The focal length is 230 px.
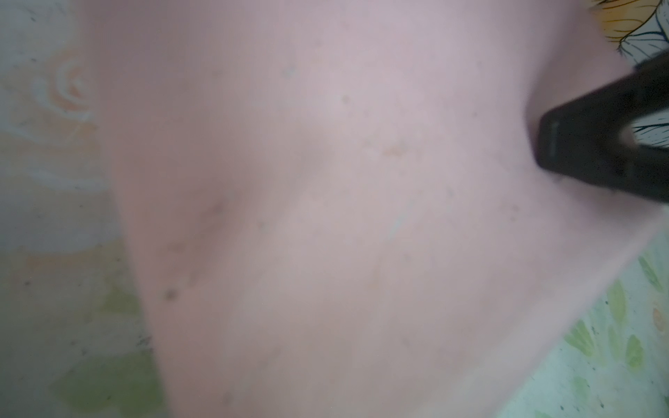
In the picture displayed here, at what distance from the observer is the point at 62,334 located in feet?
0.245

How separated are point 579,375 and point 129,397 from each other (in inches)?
10.53

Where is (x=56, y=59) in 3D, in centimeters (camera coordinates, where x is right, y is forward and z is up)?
(-10.4, 9.1, 5.1)

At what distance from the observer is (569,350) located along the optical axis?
0.169m

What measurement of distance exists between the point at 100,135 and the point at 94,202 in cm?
2.5

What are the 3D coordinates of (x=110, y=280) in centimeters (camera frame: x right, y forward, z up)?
(-7.5, 8.2, -2.6)

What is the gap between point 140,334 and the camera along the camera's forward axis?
82mm

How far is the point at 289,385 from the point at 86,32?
149mm

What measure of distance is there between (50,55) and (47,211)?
2.28 inches

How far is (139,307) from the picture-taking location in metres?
0.083

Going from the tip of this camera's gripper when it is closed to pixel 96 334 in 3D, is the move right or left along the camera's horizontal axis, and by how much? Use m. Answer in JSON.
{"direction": "left", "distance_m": 0.075}

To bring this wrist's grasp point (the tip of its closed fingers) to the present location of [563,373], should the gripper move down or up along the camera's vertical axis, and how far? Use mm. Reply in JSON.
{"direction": "down", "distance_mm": 59}

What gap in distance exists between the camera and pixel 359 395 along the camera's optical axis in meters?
0.074

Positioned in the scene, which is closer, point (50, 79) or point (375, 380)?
point (375, 380)

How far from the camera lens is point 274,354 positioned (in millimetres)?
73

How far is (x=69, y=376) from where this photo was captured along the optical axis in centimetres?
7.3

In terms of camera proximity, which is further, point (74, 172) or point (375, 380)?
point (74, 172)

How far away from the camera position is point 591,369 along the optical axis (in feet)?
0.572

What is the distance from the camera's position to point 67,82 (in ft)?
0.296

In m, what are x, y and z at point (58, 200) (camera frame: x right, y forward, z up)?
(-0.093, 0.081, 0.000)

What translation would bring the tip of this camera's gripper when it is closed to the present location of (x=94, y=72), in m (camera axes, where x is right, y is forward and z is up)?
(-0.092, 0.000, 0.099)

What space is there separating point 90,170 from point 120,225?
22 millimetres

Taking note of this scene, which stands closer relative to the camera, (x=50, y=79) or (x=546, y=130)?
(x=546, y=130)

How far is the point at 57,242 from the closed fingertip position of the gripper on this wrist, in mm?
98

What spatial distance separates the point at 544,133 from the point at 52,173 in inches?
6.24
